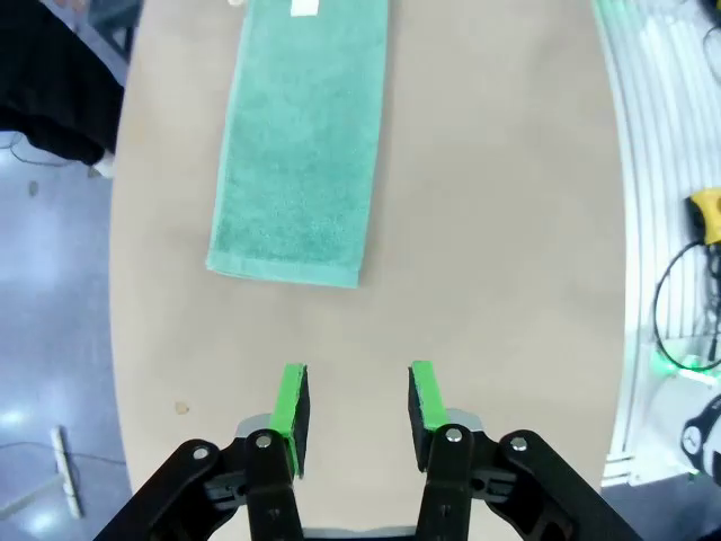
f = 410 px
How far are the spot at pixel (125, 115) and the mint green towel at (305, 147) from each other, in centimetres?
25.3 cm

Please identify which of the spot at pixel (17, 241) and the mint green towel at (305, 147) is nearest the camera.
the mint green towel at (305, 147)

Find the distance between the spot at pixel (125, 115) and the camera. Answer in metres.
0.432 m

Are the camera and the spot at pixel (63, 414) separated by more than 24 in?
yes

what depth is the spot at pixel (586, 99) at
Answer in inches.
14.8 in

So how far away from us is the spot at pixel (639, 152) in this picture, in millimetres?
500 mm

